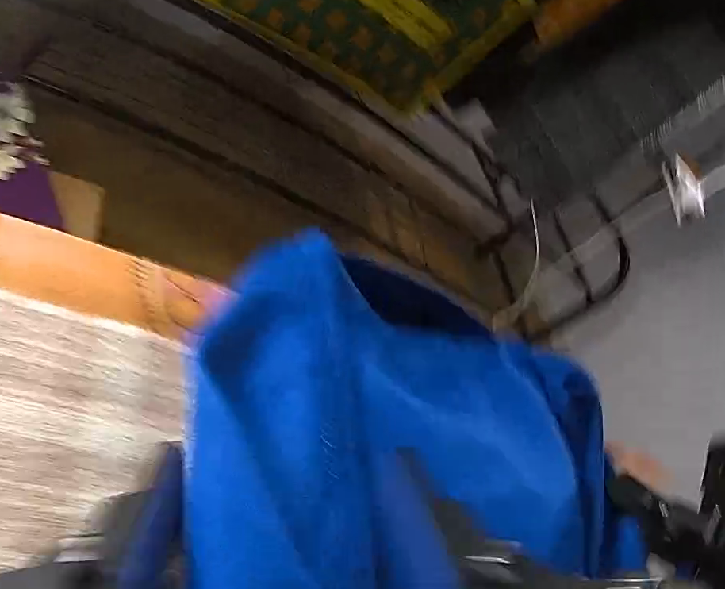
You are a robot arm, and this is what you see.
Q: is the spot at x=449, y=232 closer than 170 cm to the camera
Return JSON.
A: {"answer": true}
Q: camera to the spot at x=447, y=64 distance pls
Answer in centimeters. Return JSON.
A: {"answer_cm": 57.7}
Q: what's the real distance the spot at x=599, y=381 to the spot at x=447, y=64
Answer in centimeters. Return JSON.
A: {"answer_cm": 103.9}
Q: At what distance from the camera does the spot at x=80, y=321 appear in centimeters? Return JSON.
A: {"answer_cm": 10.9}
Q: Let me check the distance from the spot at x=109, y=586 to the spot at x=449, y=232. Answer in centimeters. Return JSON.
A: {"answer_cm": 120.2}
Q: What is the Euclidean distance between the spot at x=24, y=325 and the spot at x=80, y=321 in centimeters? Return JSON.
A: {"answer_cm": 1.5}
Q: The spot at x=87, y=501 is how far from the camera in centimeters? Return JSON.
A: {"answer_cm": 8.6}
